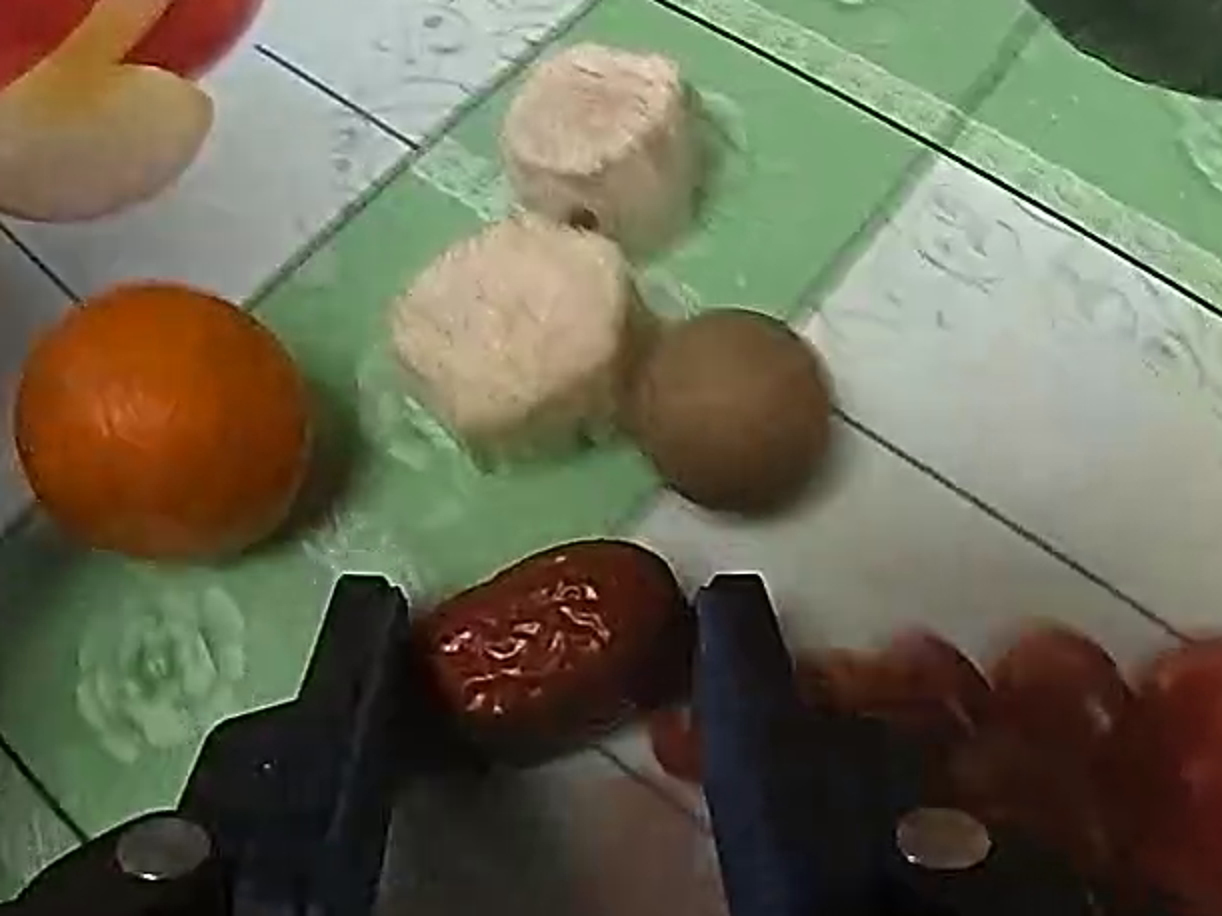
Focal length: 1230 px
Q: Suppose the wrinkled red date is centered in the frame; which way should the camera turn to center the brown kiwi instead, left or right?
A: right
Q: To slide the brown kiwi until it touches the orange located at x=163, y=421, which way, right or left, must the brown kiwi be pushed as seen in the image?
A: left
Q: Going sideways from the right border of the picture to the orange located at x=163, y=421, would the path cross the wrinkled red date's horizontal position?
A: yes
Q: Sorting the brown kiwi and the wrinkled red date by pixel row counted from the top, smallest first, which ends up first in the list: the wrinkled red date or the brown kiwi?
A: the brown kiwi
